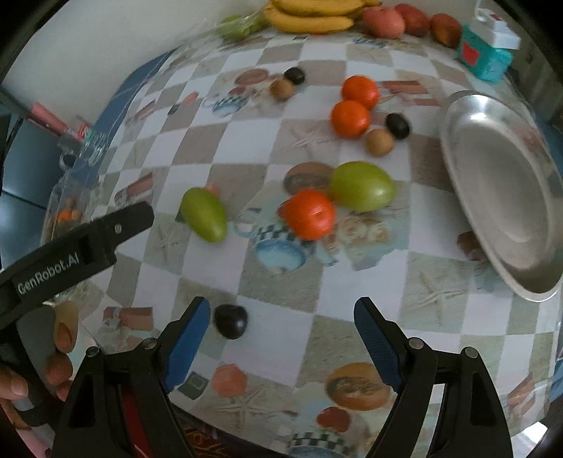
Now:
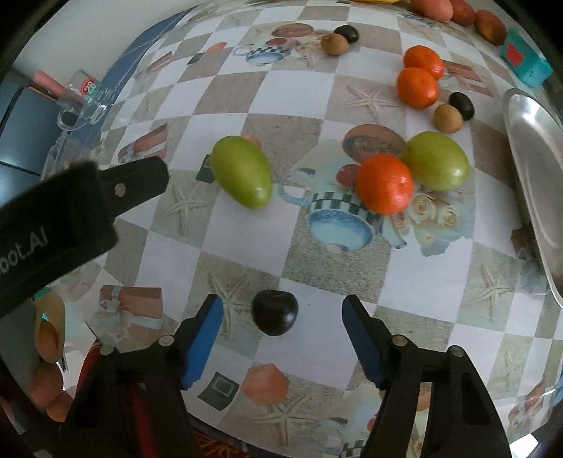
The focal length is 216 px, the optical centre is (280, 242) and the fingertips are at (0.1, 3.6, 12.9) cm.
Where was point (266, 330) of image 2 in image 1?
[226, 336]
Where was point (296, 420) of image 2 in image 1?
[252, 410]
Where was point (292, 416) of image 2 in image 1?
[250, 407]
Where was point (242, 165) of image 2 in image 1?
[202, 211]
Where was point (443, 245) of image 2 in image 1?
[374, 259]
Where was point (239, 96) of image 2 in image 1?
[205, 148]
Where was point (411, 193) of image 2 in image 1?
[333, 220]
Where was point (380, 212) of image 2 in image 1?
[308, 238]
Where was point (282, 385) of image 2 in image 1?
[242, 381]
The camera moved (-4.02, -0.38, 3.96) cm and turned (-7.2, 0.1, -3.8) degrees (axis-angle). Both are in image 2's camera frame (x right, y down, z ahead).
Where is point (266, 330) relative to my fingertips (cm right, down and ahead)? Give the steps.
Match in image 1: (226, 336)
Lens distortion: too large to triangulate
Estimated depth ~ 12.4 cm
Right of the camera ~ -0.8 cm
Down from the camera ~ 5.4 cm
From the fingertips = (right, down, depth) - fingertips = (-0.8, 5.4, 12.4) - (0.1, 3.6, 12.9) = (-0.9, 1.8, -0.5) cm
Between the fingers? maybe
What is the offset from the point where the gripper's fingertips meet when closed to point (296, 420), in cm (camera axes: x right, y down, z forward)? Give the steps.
Match in image 1: (252, 410)
Lens distortion: large, but it mostly cancels out here
Corrected for the turn = (252, 410) rotated by (7.2, -0.1, 3.8) degrees = (245, 368)
Parallax in y = 368 - 420 = -52 px
Pixels from centre = 368 - 242 = 126 px
Depth = (focal length * move down - pixels from centre * move ahead) / parallax = (216 * (-0.38) - 126 * 3.96) / (-52) = (-82.08 - 498.96) / (-52) = -581.04 / (-52) = 11.2 cm
Right of the camera ~ 1.1 cm
Down from the camera ~ 12.3 cm
From the fingertips = (right, down, depth) - fingertips = (1.1, 12.3, 11.2) - (0.1, 3.6, 12.9) = (1.0, 8.7, -1.7) cm
Between the fingers? no
